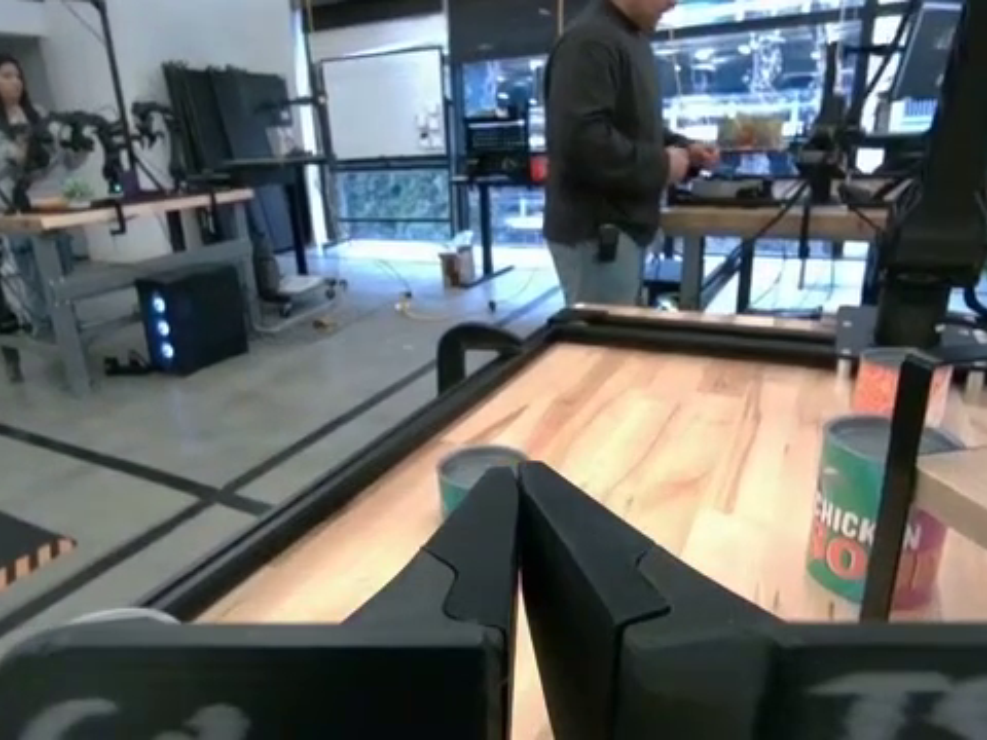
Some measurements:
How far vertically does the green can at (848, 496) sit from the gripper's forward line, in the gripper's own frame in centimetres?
down: 12.1
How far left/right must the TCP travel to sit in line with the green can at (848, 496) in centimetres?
right: 19.6
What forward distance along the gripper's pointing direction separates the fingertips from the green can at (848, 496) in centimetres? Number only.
20.7
